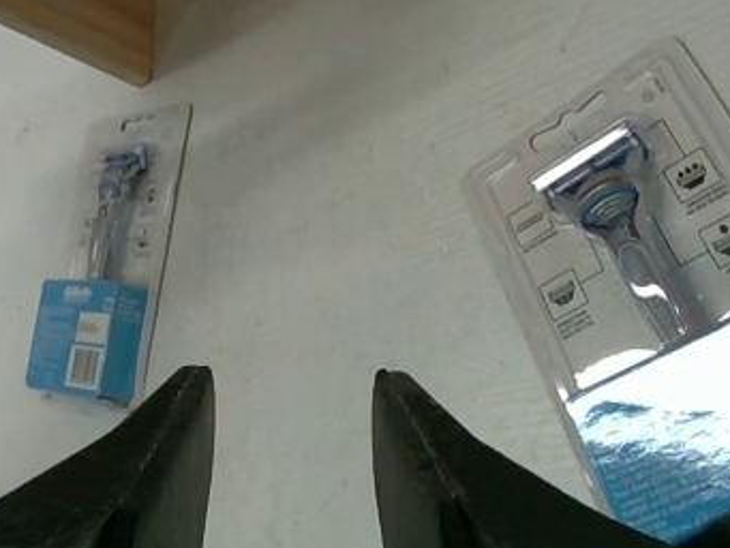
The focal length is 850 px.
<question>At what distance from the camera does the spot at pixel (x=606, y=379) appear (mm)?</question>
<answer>about 298 millimetres</answer>
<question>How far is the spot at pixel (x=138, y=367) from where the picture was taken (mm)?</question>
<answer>about 481 millimetres</answer>
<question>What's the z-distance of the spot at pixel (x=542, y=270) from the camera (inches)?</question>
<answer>about 13.5 inches</answer>
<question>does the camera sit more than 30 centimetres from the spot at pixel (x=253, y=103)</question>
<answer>yes</answer>
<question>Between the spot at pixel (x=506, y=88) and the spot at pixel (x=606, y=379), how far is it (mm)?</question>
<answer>about 142 millimetres</answer>
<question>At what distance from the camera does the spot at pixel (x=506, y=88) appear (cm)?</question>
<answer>about 37.4 centimetres</answer>
